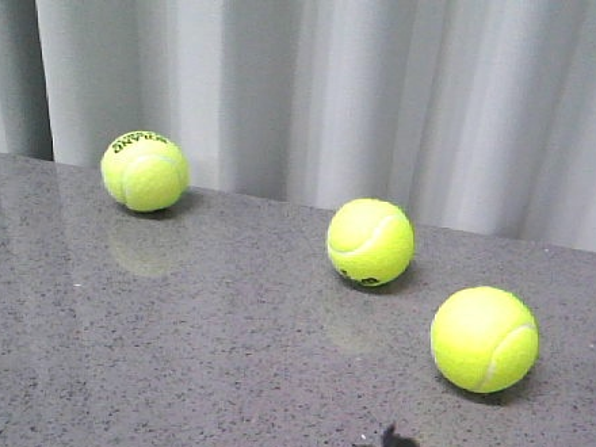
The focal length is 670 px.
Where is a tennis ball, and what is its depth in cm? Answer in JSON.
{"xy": [482, 328], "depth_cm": 39.7}
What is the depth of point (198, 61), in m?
0.587
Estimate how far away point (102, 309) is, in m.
0.450
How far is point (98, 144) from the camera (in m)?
0.649
